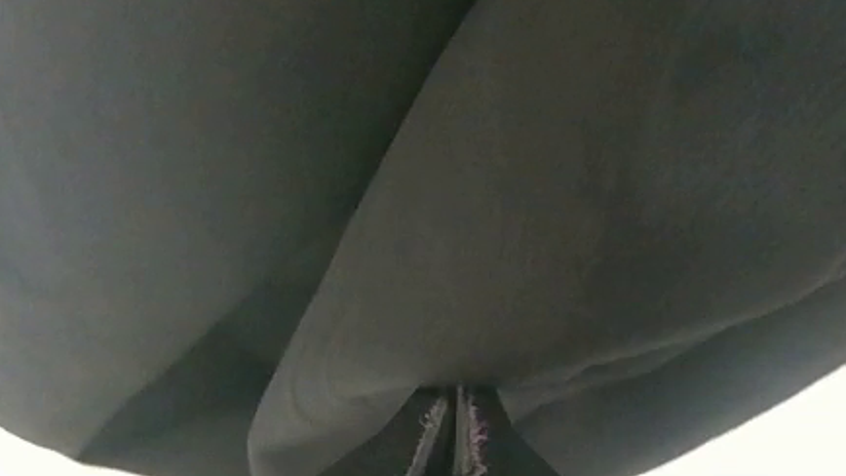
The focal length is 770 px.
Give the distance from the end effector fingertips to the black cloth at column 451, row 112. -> It measures 52 mm.
